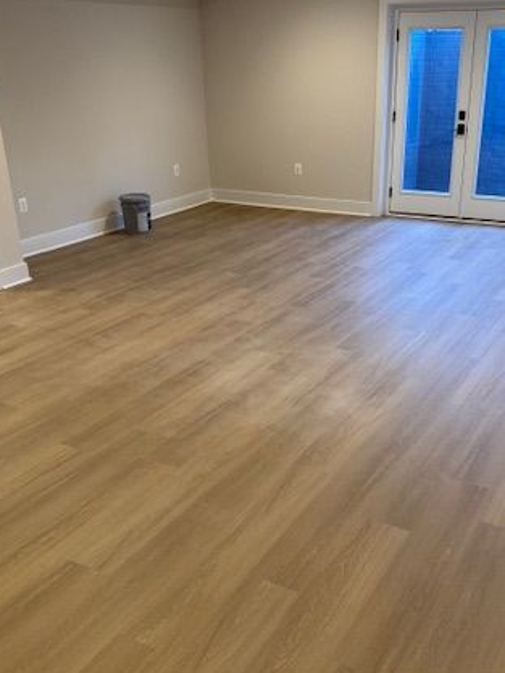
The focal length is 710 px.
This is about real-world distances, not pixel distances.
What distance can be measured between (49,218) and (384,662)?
561 cm

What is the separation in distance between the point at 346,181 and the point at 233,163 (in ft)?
4.87

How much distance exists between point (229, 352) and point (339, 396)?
35.6 inches

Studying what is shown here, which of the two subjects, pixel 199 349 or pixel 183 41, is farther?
pixel 183 41

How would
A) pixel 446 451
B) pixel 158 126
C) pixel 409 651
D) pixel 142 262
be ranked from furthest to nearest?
1. pixel 158 126
2. pixel 142 262
3. pixel 446 451
4. pixel 409 651

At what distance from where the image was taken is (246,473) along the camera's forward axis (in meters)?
3.00

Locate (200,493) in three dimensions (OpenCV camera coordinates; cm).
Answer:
(-21, 64, 287)

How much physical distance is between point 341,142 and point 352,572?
20.2 ft

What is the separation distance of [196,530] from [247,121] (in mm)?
6494

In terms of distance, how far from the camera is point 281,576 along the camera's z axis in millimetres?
2350

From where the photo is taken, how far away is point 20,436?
11.2ft

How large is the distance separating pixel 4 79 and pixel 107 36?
134 cm

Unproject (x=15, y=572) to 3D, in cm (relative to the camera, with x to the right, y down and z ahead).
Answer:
(-82, 82, 245)

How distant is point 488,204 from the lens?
23.7ft

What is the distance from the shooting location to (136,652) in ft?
6.78

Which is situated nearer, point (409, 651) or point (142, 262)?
point (409, 651)

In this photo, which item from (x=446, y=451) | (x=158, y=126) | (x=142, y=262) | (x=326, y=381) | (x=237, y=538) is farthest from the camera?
(x=158, y=126)

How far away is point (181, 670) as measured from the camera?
199 centimetres

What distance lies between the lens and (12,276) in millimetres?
5721

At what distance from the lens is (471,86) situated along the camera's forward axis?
273 inches

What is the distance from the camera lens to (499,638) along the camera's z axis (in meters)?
2.05

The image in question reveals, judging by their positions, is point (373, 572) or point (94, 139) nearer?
point (373, 572)

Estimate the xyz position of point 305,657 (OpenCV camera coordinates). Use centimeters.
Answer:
(16, 95, 201)
